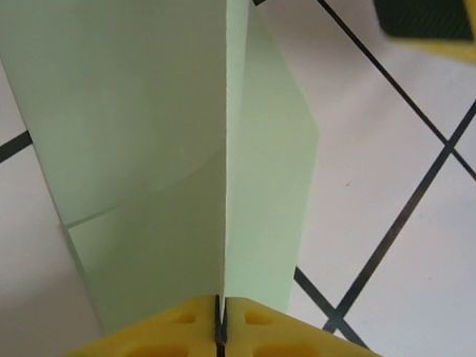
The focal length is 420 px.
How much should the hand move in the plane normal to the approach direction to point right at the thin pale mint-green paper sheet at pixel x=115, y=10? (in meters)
You'd move 0.035 m left and 0.057 m up.
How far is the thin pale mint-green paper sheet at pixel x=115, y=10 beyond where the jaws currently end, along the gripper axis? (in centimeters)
7.9 cm along the approach axis.
